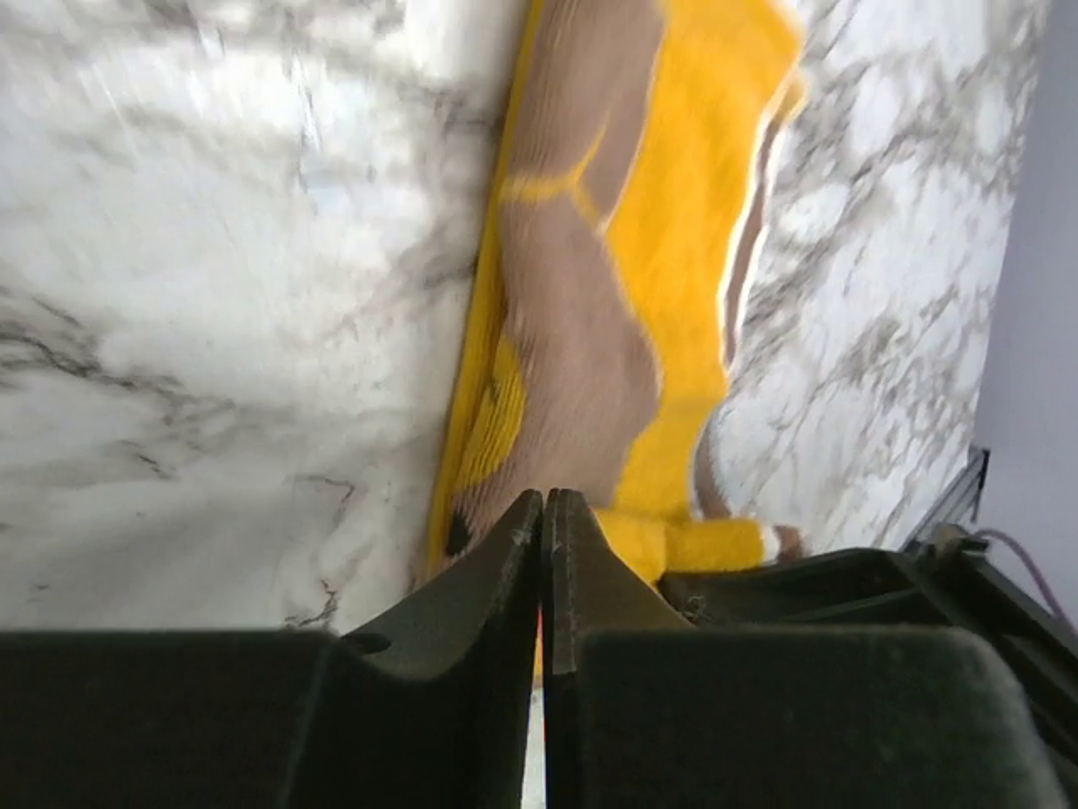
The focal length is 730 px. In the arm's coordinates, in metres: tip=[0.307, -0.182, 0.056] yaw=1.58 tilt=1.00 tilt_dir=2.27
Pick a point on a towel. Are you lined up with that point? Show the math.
Towel: at (656, 93)
Going straight down, the gripper lands at: (397, 451)
Gap right in the picture: about 0.084 m
Gap up in the picture: about 0.087 m
Picture right, in the arm's axes = (cos(yaw), sin(yaw)) = (cos(1.58), sin(1.58)) = (-0.009, 1.000)
Picture up, in the arm's axes = (-sin(yaw), cos(yaw)) = (-1.000, -0.009)
Move = gap right * picture right + gap up * picture up = 0.084 * (-0.009, 1.000) + 0.087 * (-1.000, -0.009) = (-0.088, 0.083) m
Target = tip + move = (0.307, -0.182) + (-0.088, 0.083) = (0.219, -0.099) m
Length of the move = sqrt((-0.088)^2 + 0.083^2) = 0.121 m
Lined up (within 0.02 m)? 0.121 >= 0.02, so no
